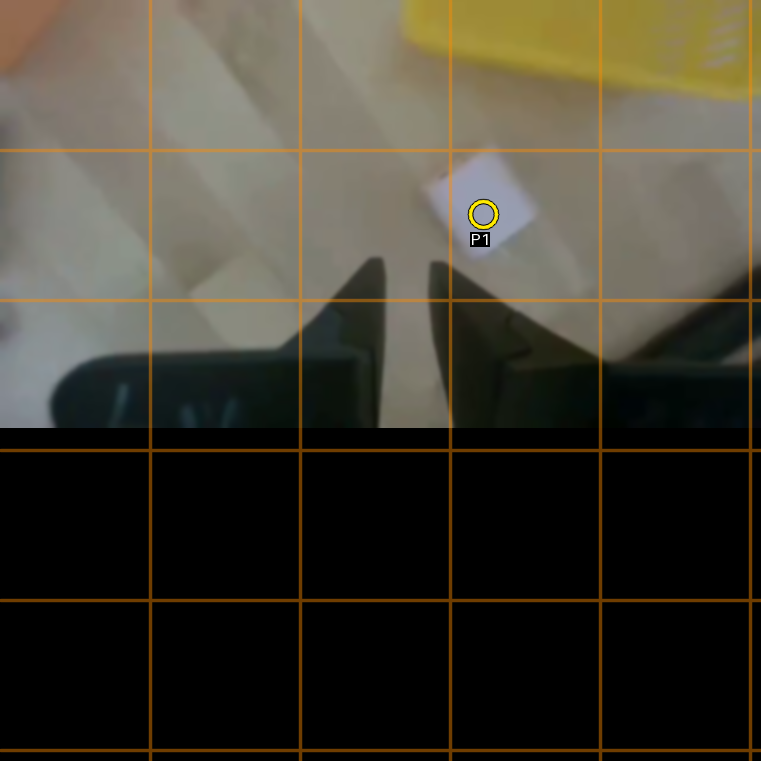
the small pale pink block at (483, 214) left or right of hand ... right
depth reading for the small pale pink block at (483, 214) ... 7.6 inches
